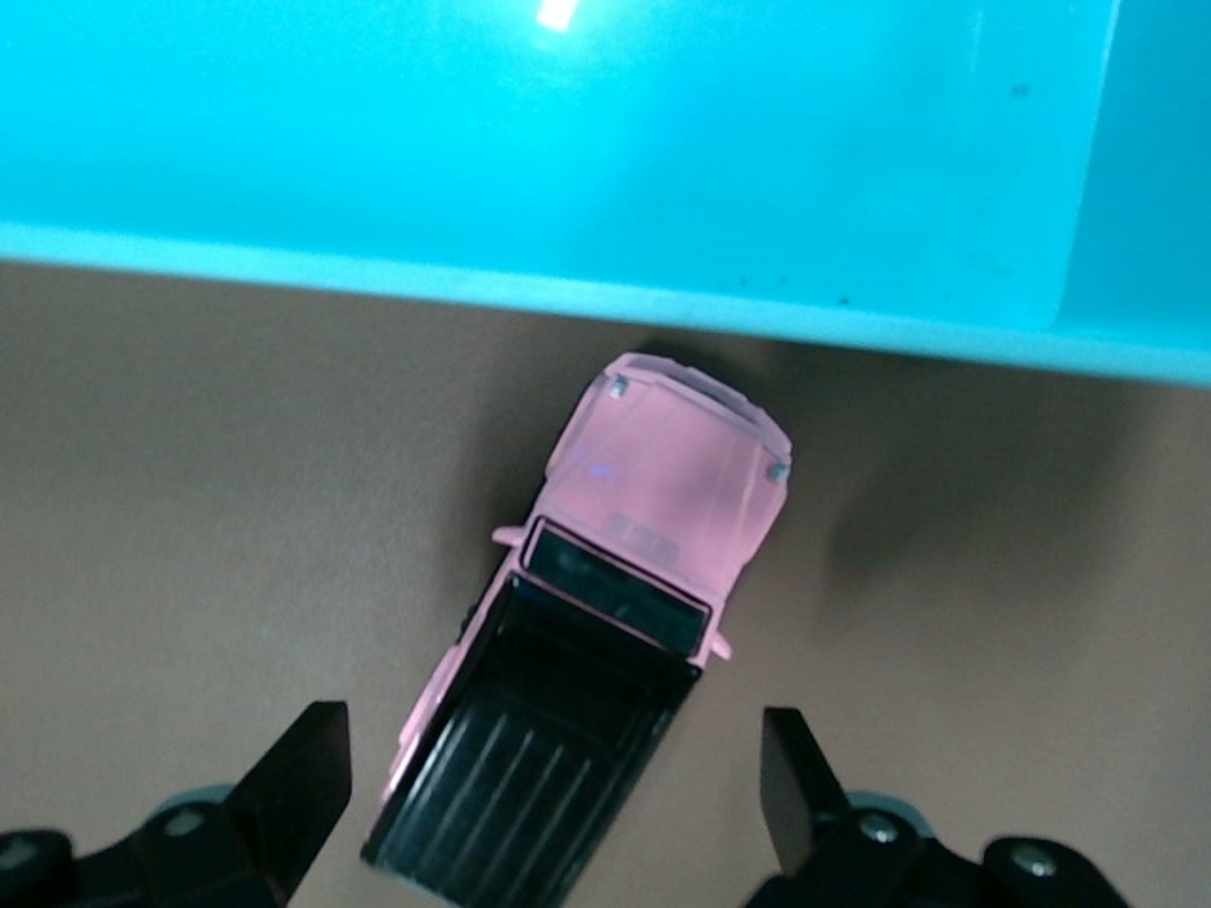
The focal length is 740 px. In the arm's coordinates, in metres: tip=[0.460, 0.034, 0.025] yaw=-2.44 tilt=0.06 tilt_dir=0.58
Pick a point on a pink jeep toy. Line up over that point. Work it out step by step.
Pink jeep toy: pixel (540, 717)
Going straight down, the gripper lands at: (561, 723)
Gap right in the picture ≈ -0.002 m
Gap up in the picture ≈ 0.008 m
Picture right, in the arm's axes = (cos(yaw), sin(yaw)) = (cos(-2.44), sin(-2.44)) = (-0.764, -0.645)
Picture up, in the arm's axes = (-sin(yaw), cos(yaw)) = (0.645, -0.764)
Move = gap right × picture right + gap up × picture up = -0.002 × (-0.764, -0.645) + 0.008 × (0.645, -0.764) = (0.007, -0.005) m
Target = tip + move = (0.460, 0.034) + (0.007, -0.005) = (0.467, 0.029) m
Length of the move = √(0.007² + (-0.005)²) = 0.009 m
Lined up already (within 0.02 m)? 0.009 < 0.02, so yes
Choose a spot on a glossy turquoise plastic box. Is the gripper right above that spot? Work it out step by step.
Glossy turquoise plastic box: pixel (948, 178)
Going straight down, the gripper lands at: (561, 723)
Gap right in the picture ≈ 0.092 m
Gap up in the picture ≈ 0.123 m
Picture right, in the arm's axes = (cos(yaw), sin(yaw)) = (cos(-2.44), sin(-2.44)) = (-0.764, -0.645)
Picture up, in the arm's axes = (-sin(yaw), cos(yaw)) = (0.645, -0.764)
Move = gap right × picture right + gap up × picture up = 0.092 × (-0.764, -0.645) + 0.123 × (0.645, -0.764) = (0.009, -0.153) m
Target = tip + move = (0.460, 0.034) + (0.009, -0.153) = (0.469, -0.119) m
Length of the move = √(0.009² + (-0.153)²) = 0.153 m
Lined up (within 0.02 m)? 0.153 ≥ 0.02, so no
